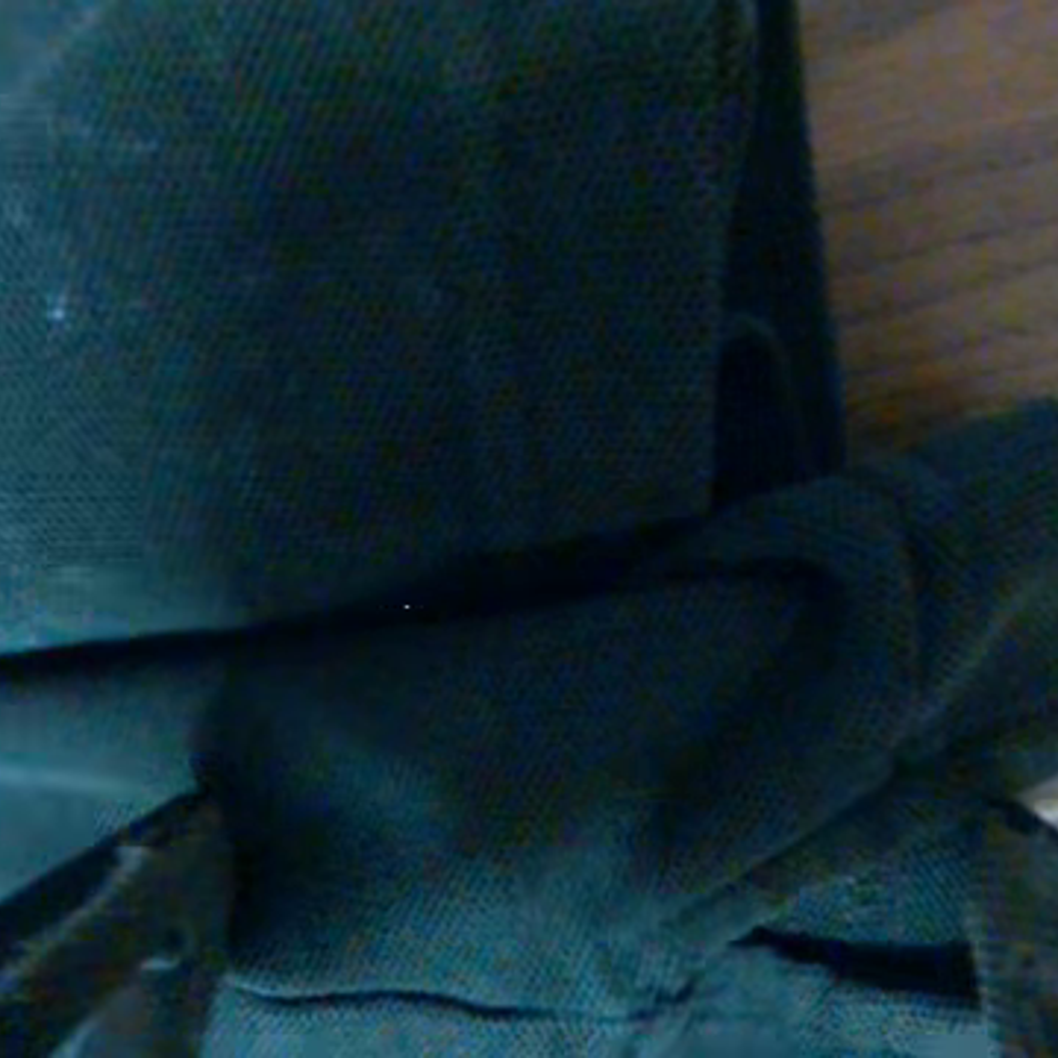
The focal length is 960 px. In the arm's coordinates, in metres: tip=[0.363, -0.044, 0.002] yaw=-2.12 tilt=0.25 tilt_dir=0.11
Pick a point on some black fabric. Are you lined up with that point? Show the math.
Black fabric: at (407, 442)
Where the gripper would land: (600, 875)
Offset right in the image: about -0.019 m
Offset up in the image: about 0.042 m
Image right, in the arm's axes = (cos(yaw), sin(yaw)) = (cos(-2.12), sin(-2.12)) = (-0.522, -0.853)
Image up, in the arm's axes = (-sin(yaw), cos(yaw)) = (0.853, -0.522)
Move = offset right * image right + offset up * image up = -0.019 * (-0.522, -0.853) + 0.042 * (0.853, -0.522) = (0.046, -0.006) m
Goal = tip + move = (0.363, -0.044) + (0.046, -0.006) = (0.409, -0.050) m
Distance to move = sqrt(0.046^2 + (-0.006)^2) = 0.046 m
Lined up (within 0.02 m)? 0.046 >= 0.02, so no
